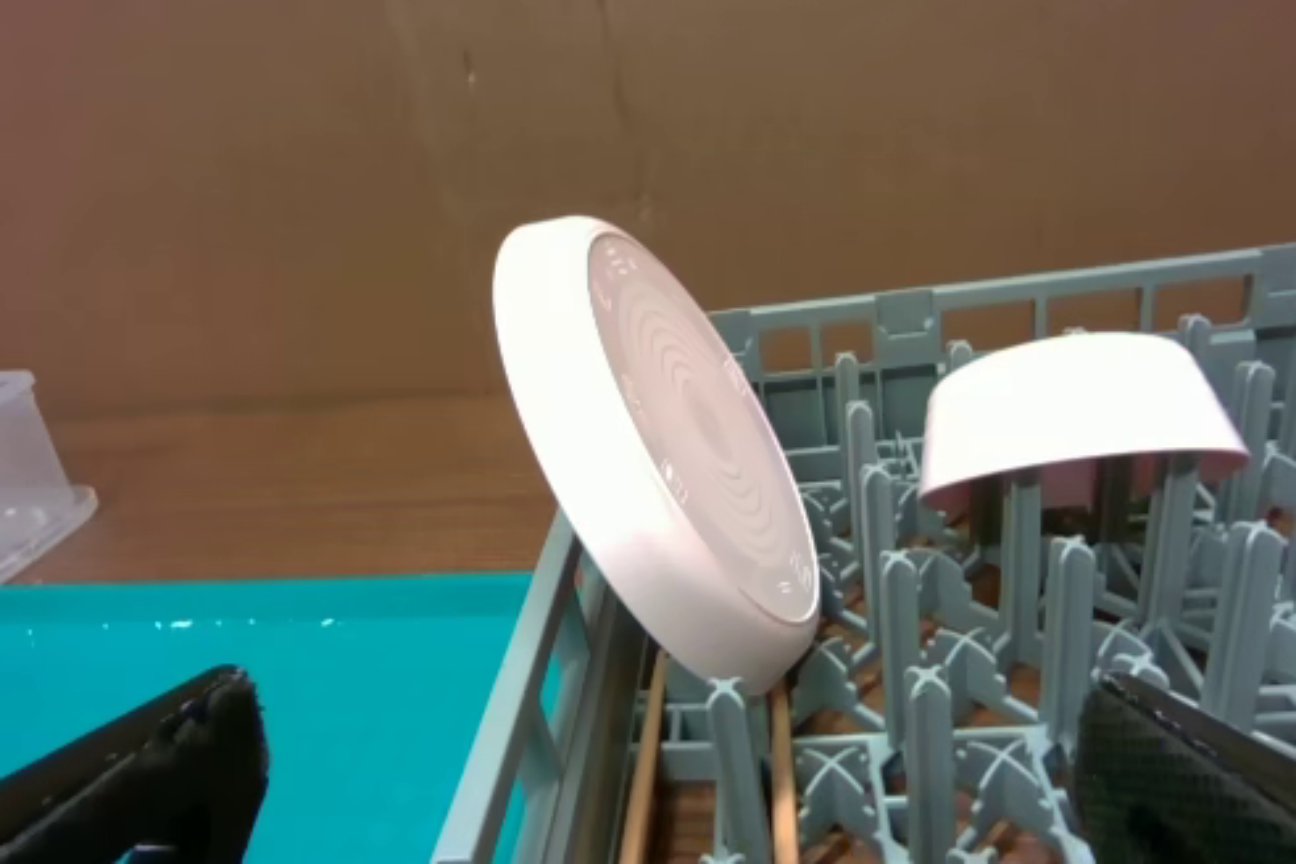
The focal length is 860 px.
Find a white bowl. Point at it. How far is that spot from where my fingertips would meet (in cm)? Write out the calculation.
Where the fingertips would meet: at (665, 715), depth ≈ 9.5 cm
White bowl: at (659, 457), depth ≈ 24.3 cm
Forward = object depth - fingertip depth = 24.3 - 9.5 = 14.8 cm
Right of the fingertips ≈ -0.2 cm
Down from the fingertips ≈ -1.9 cm
Total distance = √(forward² + right² + down²) = √(14.8² + (-0.2)² + (-1.9)²) = 14.9 cm
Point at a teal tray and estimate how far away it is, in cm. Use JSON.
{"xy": [3, 670], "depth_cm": 44.4}
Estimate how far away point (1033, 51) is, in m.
0.515
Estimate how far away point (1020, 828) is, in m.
0.263
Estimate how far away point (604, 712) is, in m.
0.286
